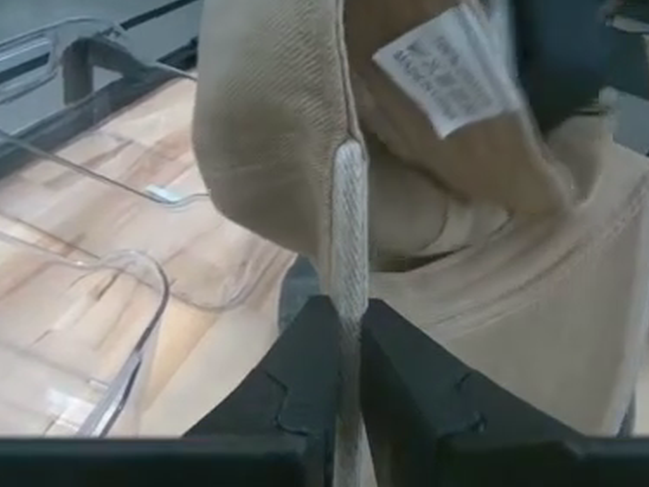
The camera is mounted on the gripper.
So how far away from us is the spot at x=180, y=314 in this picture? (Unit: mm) approximately 388 millimetres
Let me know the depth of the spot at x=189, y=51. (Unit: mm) approximately 686 millimetres
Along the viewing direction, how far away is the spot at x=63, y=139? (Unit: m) approximately 0.506 metres
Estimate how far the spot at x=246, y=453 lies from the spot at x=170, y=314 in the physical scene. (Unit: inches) approximately 14.5 inches
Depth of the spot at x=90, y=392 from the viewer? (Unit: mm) approximately 329 millimetres
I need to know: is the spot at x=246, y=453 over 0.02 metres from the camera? yes
